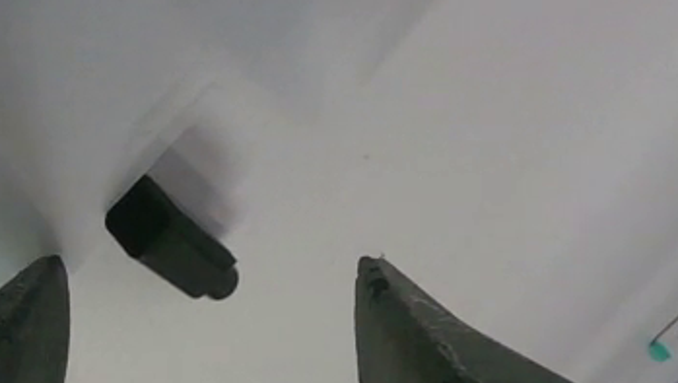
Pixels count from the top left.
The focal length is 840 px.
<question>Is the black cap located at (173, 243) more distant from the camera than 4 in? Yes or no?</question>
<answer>yes</answer>
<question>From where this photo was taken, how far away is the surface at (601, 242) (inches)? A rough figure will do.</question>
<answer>About 14 in.</answer>
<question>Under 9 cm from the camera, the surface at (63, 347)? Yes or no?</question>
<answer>no</answer>
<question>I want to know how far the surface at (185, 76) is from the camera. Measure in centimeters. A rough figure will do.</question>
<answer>Estimated at 14 cm.</answer>
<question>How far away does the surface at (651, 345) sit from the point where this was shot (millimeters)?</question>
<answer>It's 522 mm away.</answer>
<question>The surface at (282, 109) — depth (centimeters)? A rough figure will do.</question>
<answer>The surface at (282, 109) sits about 16 cm away.</answer>
